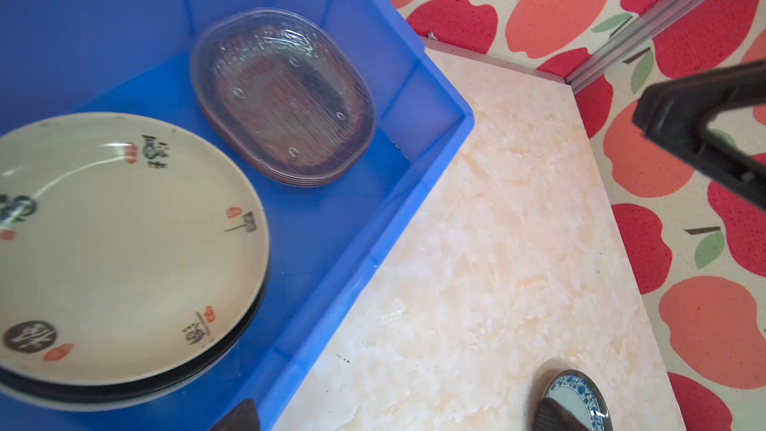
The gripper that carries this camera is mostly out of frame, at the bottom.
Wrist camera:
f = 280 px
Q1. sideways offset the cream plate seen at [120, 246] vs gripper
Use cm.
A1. 18.5 centimeters to the left

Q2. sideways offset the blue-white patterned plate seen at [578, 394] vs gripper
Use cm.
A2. 25.2 centimeters to the right

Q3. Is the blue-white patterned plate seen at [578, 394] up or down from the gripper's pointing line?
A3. down

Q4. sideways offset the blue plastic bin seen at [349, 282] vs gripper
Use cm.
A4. 2.9 centimeters to the left

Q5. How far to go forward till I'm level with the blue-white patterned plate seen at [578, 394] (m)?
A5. roughly 0.202 meters

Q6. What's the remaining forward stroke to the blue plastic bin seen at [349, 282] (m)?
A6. roughly 0.092 meters

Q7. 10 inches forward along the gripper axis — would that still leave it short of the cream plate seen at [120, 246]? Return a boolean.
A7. false

